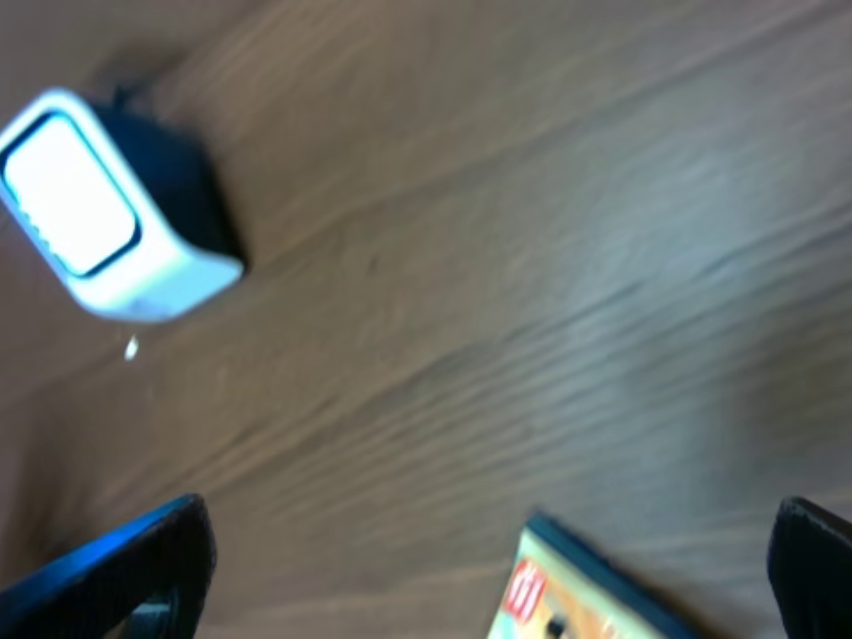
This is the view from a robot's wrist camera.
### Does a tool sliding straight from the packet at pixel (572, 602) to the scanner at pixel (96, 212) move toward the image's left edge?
yes

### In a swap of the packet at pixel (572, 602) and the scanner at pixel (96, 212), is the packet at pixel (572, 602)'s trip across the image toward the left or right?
left

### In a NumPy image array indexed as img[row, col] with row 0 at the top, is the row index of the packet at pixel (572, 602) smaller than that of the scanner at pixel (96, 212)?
no

